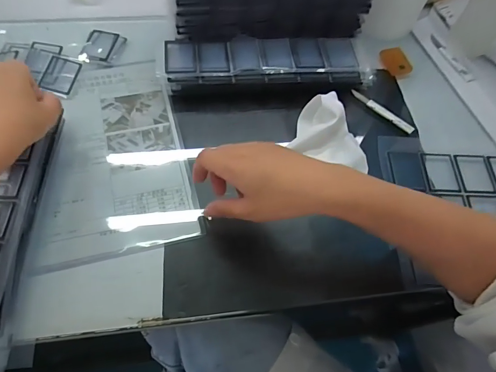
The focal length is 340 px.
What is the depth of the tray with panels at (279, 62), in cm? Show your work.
Edges: (164, 67), (359, 62)
Real span parallel to the image plane ≈ 28.4 cm
Span in the image = sqrt((359 - 164)^2 + (67 - 62)^2) = 195 px
Distance = focal length * real span / span in the image = 340 * 28.4 / 195 = 49.5 cm
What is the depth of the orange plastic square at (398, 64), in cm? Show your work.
Edges: (386, 48), (404, 77)
Real span parallel to the image plane ≈ 5.5 cm
Span in the image = sqrt((404 - 386)^2 + (77 - 48)^2) = 34 px
Distance = focal length * real span / span in the image = 340 * 5.5 / 34 = 55.0 cm
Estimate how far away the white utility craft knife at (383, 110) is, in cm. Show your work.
Edges: (351, 91), (413, 132)
Real span parallel to the image plane ≈ 10.9 cm
Span in the image = sqrt((413 - 351)^2 + (132 - 91)^2) = 74 px
Distance = focal length * real span / span in the image = 340 * 10.9 / 74 = 50.1 cm
